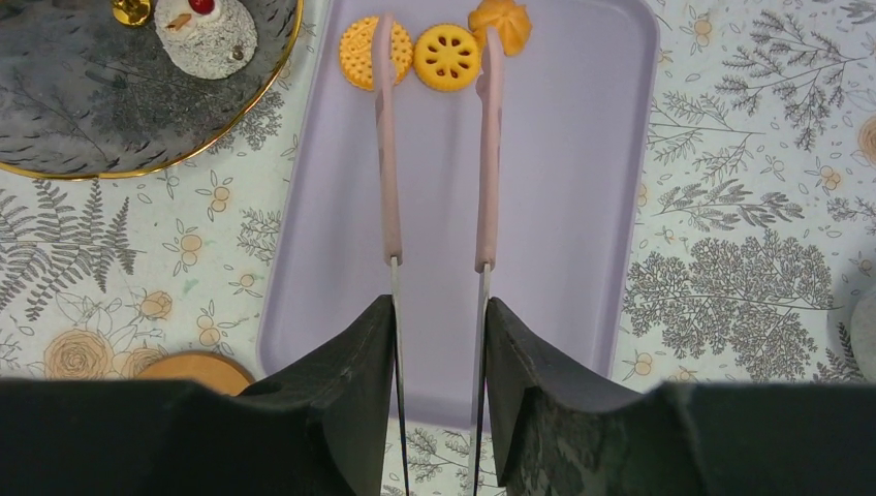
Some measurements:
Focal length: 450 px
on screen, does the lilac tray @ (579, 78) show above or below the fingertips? The lilac tray @ (579, 78) appears above the fingertips in the photo.
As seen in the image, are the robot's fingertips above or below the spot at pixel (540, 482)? In the image, the robot's fingertips are above the spot at pixel (540, 482).
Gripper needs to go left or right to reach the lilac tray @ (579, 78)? The lilac tray is positioned to the gripper's right.
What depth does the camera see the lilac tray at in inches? The camera's distance to the lilac tray comes out to 12 in.
